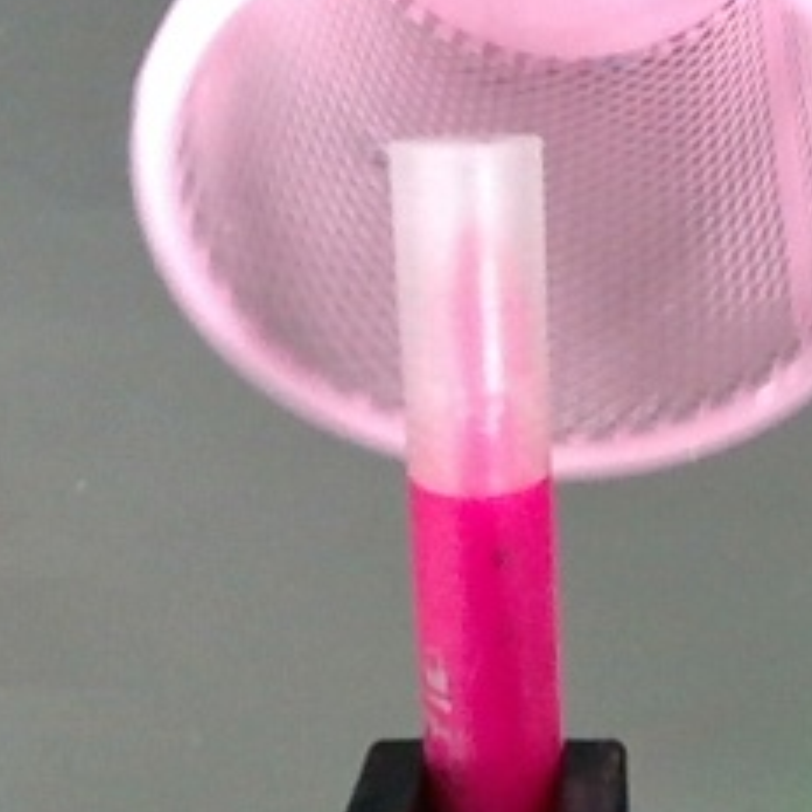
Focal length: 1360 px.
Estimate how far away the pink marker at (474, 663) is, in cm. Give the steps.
Real span: about 1.5 cm
Endpoints: (420, 666), (556, 661)
Span in pixels = sqrt((556 - 420)^2 + (666 - 661)^2) = 136 px
Distance from the camera = focal length * real span / span in pixels = 1360 * 1.5 / 136 = 15.0 cm
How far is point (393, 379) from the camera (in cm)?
18.7
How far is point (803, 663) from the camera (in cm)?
39.7
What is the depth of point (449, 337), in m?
0.138
